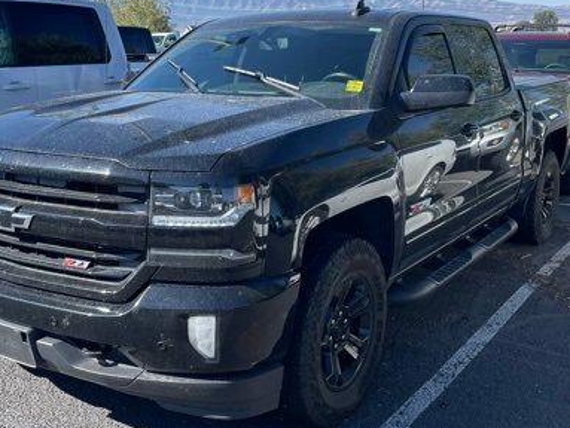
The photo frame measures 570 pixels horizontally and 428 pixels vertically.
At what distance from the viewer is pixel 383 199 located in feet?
11.1

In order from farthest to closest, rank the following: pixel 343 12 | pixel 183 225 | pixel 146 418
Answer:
1. pixel 343 12
2. pixel 146 418
3. pixel 183 225

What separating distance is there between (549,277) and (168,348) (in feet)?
12.8

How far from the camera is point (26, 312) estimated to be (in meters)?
2.72

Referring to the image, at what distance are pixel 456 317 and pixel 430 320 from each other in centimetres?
20

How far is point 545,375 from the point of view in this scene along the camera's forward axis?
3.88 m

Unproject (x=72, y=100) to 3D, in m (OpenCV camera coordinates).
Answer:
(-1.16, -0.62, 3.64)

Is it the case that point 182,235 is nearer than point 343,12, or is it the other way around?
point 182,235

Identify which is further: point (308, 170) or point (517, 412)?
point (517, 412)

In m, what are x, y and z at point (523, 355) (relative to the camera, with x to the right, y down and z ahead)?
(1.39, 0.83, 4.12)

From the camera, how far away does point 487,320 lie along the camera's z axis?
15.2 ft

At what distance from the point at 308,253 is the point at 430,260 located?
68.4 inches

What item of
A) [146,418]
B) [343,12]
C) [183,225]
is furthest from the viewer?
[343,12]

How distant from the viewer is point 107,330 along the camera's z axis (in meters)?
2.57

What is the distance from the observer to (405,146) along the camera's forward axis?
138 inches

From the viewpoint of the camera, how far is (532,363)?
4021 millimetres

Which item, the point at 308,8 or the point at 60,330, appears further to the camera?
the point at 308,8

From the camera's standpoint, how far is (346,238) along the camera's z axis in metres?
3.12

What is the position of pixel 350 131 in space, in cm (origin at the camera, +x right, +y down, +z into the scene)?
(30, -38, 311)

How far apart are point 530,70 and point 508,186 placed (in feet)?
15.4

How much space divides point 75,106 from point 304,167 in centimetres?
137

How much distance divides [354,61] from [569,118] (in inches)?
166

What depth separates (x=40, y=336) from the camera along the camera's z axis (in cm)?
272
